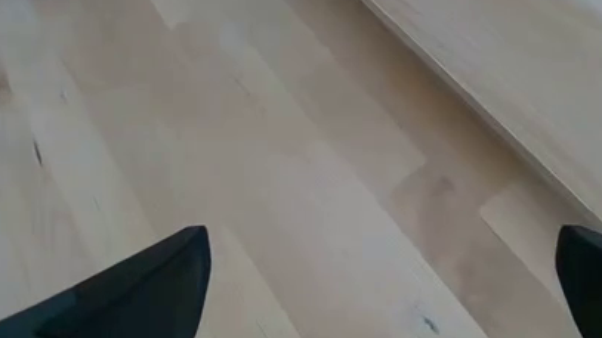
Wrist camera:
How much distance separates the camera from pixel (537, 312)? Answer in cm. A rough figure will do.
28 centimeters.
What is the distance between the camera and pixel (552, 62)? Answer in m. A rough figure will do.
0.30 meters.
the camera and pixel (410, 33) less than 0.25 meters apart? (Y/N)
N.
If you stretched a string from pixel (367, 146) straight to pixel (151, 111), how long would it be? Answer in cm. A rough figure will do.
18 centimeters.
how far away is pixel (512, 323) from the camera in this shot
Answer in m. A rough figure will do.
0.28 meters.
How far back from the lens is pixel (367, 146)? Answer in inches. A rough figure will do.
14 inches.
